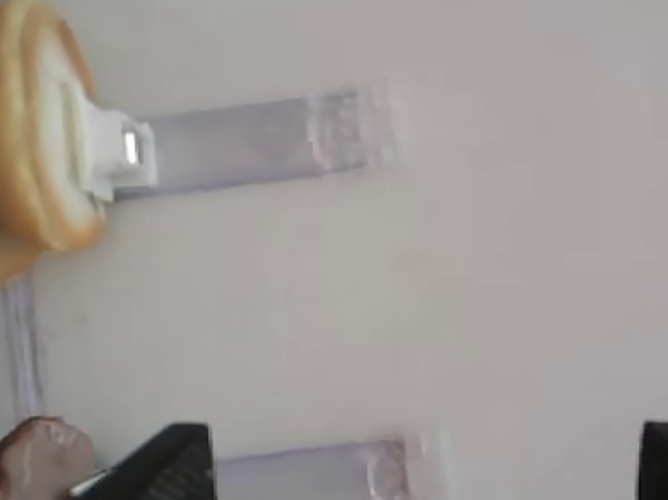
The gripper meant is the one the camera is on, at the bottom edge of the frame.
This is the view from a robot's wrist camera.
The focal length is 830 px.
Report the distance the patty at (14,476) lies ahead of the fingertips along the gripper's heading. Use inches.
5.2 inches
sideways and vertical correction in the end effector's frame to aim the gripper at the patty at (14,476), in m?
Left by 0.134 meters, down by 0.085 meters
